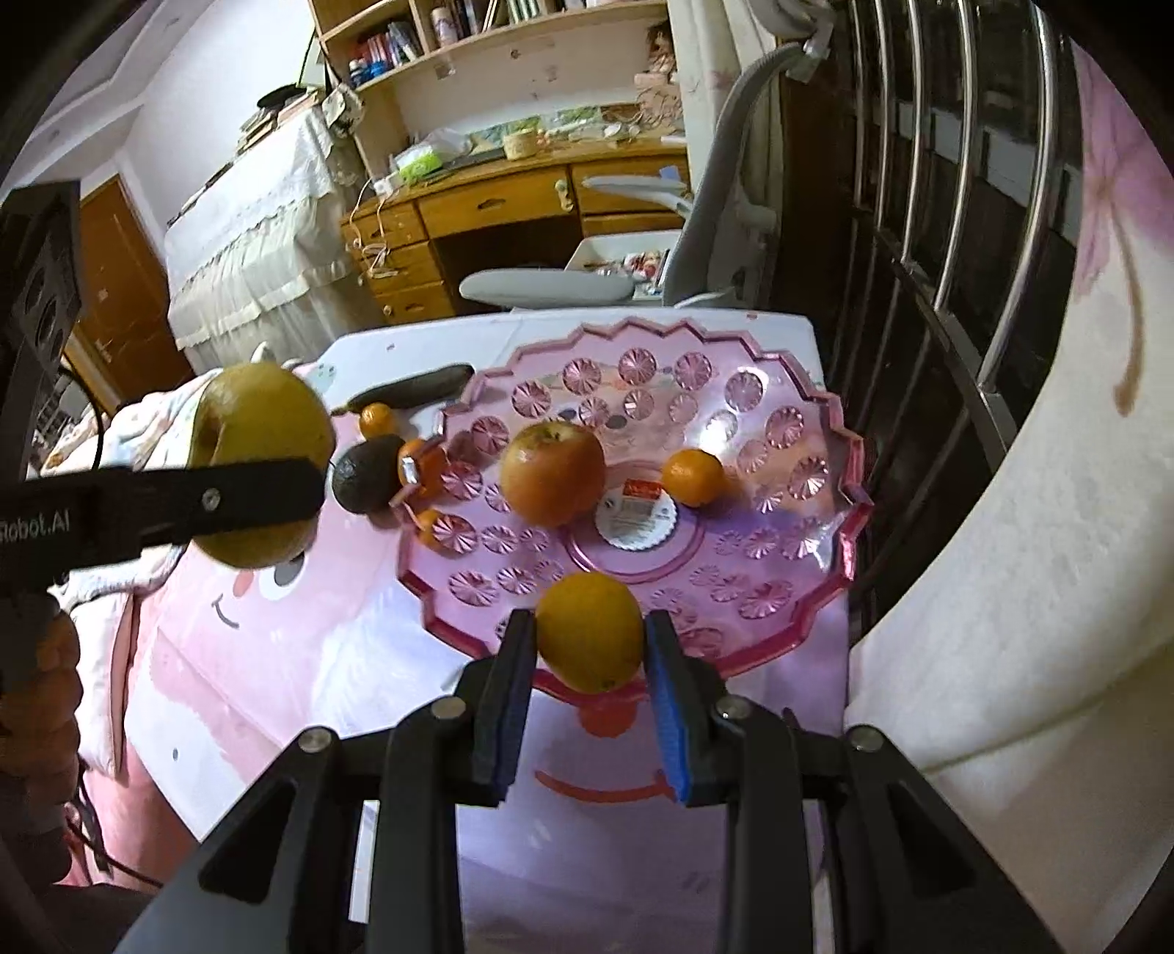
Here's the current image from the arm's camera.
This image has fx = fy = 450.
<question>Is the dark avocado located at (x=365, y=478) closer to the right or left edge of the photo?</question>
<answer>Left.</answer>
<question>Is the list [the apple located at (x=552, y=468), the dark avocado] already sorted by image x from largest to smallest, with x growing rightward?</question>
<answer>Yes.</answer>
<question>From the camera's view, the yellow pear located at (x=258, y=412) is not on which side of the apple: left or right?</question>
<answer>Right.</answer>
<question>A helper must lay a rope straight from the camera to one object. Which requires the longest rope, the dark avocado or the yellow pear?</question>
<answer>The dark avocado.</answer>
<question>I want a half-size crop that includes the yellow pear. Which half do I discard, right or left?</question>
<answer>Right.</answer>
